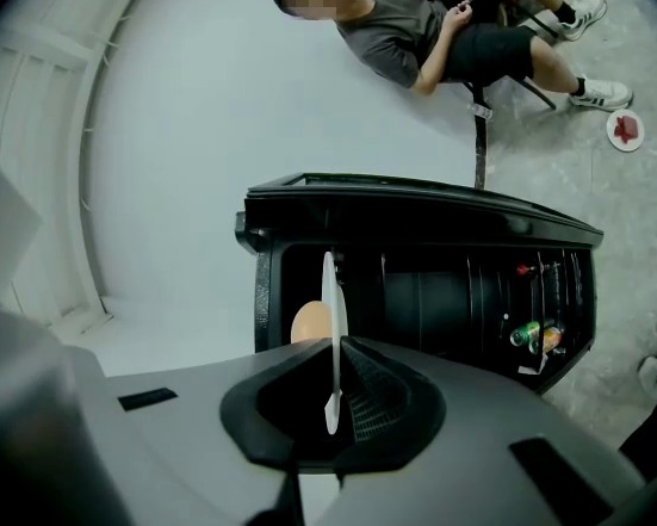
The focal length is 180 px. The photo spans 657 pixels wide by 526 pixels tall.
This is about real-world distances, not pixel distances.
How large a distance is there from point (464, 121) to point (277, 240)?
3.818 ft

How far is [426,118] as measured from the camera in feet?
2.158

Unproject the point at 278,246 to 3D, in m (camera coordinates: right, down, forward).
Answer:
(-0.064, -0.021, 0.224)

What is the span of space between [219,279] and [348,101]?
43.09 inches

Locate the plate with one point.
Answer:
(332, 294)

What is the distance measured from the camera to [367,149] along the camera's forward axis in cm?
71.5

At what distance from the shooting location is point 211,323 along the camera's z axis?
3.240 ft

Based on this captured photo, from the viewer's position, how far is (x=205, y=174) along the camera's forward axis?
72.5 cm

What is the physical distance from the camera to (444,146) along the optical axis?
705 mm

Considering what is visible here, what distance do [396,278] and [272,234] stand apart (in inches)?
16.15

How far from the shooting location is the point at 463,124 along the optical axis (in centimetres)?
65.6

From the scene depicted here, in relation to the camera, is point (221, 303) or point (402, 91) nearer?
point (402, 91)

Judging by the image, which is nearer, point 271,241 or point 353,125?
point 271,241

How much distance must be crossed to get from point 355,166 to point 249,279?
2.517ft

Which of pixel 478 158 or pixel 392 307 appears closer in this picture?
pixel 392 307

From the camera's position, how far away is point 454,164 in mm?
736

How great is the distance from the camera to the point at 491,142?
647 mm

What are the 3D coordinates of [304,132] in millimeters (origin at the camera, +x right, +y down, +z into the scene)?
(-115, -575, 687)

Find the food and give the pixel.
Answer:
(304, 322)
